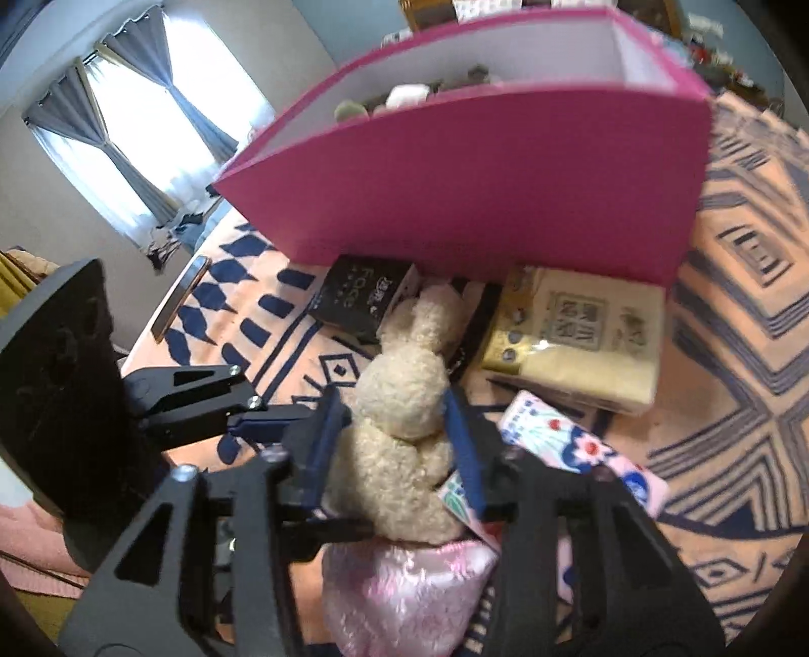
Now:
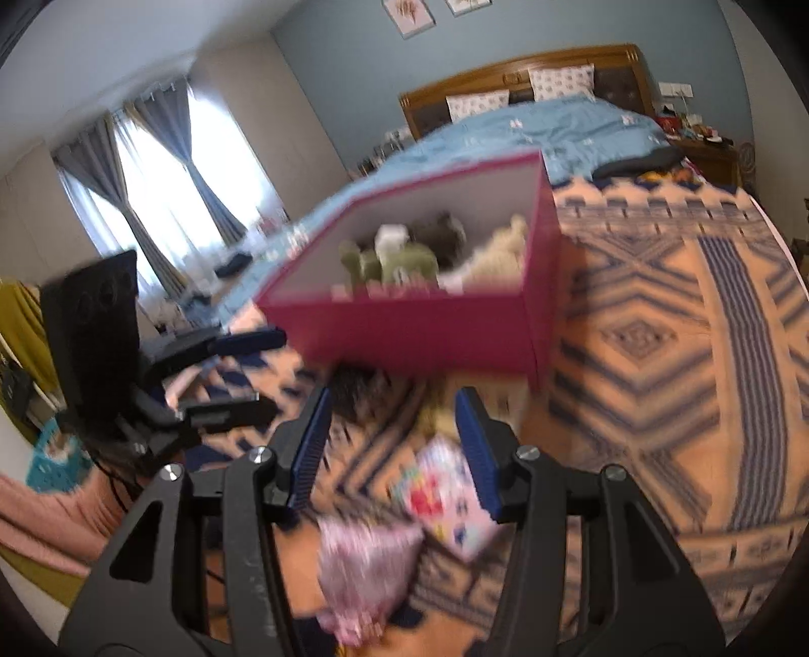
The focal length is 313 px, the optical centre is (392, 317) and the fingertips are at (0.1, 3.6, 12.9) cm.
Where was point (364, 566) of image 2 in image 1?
[396, 615]
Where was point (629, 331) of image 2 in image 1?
[748, 244]
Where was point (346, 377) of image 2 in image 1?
[354, 275]
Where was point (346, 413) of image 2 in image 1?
[354, 328]
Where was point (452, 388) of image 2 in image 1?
[543, 297]
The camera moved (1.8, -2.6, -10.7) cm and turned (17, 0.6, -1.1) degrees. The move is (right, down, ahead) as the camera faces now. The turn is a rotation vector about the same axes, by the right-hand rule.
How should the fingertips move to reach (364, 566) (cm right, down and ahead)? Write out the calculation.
Same point in image 1: (396, 615)
Lens distortion: too large to triangulate
Estimated depth ≈ 14.4 cm
Right of the camera ≈ -1.7 cm
Down from the camera ≈ 15.2 cm
Offset = (right, down, depth) − fingertips = (-1.7, 15.2, 14.4) − (0.1, 3.6, 12.9) = (-1.8, 11.6, 1.5) cm
Would the fingertips close on that exact spot? no
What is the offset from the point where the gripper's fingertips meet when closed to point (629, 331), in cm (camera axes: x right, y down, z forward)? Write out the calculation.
Same point in image 1: (748, 244)
Lens distortion: too large to triangulate
Estimated depth ≈ 20.3 cm
Right of the camera ≈ 19.7 cm
Down from the camera ≈ 1.1 cm
Offset = (right, down, depth) − fingertips = (19.7, 1.1, 20.3) − (0.1, 3.6, 12.9) = (19.6, -2.5, 7.4) cm
Would the fingertips close on that exact spot? no
